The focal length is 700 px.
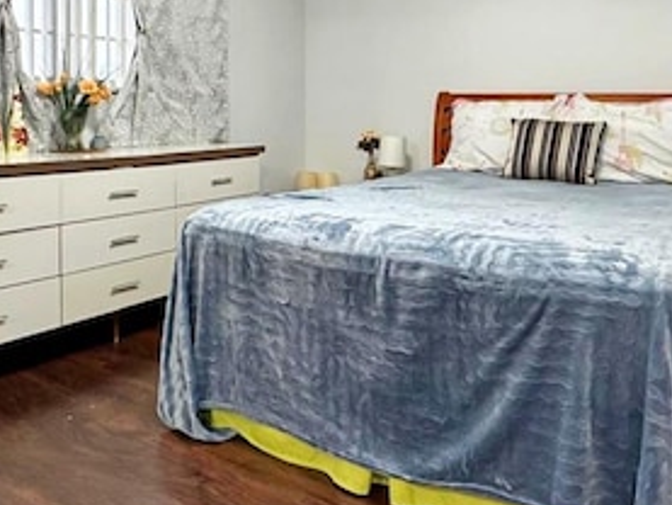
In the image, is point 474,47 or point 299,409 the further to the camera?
point 474,47

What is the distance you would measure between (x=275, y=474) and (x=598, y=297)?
3.56ft

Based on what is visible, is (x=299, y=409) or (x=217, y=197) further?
(x=217, y=197)

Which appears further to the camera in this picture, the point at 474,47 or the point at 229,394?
the point at 474,47

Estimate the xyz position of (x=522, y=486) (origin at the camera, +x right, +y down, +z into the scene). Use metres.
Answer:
(0.44, 0.54, 1.70)

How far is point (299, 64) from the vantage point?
15.3 feet

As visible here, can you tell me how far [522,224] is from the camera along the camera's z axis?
2.03 m

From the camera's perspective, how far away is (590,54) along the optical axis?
3.62 metres

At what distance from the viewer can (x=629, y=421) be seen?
4.98ft

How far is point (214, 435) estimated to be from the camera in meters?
2.31

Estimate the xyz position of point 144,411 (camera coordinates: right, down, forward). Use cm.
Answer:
(-67, 55, 255)

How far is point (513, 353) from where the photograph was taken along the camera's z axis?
5.43 ft

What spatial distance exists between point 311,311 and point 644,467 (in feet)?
3.03

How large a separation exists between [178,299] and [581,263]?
125cm

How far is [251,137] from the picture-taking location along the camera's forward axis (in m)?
4.40

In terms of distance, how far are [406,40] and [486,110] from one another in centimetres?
87

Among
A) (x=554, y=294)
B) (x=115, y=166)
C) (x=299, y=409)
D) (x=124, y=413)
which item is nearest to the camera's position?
(x=554, y=294)

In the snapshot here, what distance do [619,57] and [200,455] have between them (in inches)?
111

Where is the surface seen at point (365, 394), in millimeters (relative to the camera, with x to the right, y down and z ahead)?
(81, 374, 1930)

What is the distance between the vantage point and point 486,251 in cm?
174

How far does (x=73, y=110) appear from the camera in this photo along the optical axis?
10.5 ft

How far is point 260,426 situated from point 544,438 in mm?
913

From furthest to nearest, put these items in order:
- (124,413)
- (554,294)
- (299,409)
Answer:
(124,413), (299,409), (554,294)
